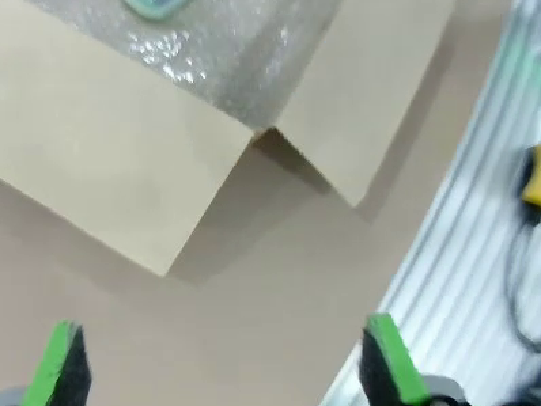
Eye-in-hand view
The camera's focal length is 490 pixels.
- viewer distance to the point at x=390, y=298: 23.8 inches
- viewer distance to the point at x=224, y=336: 16.1 inches
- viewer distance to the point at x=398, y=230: 17.8 inches
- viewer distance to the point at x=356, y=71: 13.9 inches
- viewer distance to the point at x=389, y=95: 15.3 inches
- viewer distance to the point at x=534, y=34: 27.6 inches
